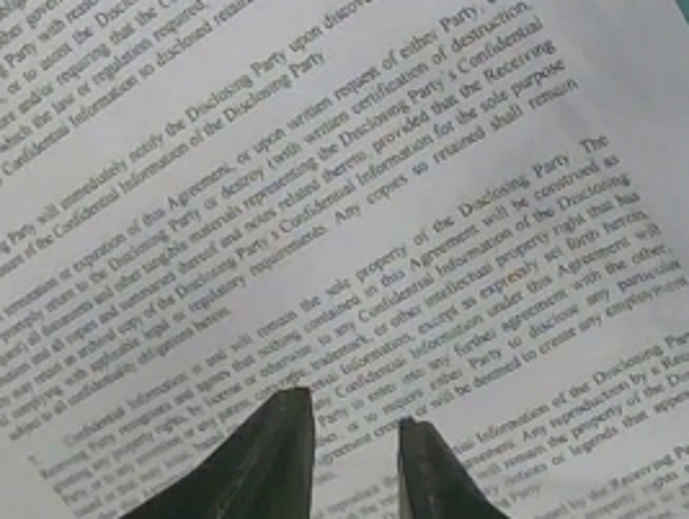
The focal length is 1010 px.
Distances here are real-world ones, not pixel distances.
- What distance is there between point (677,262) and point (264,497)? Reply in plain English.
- The real-world distance between point (677,262) and point (264,497) is approximately 11.7 cm.
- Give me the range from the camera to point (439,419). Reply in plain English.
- Along the camera's viewing axis, point (439,419) is 23.0 cm out.
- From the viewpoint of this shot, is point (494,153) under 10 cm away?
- No.
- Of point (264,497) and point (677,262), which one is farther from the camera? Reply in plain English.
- Of point (677,262) and point (264,497), the more distant from the viewpoint is point (677,262).
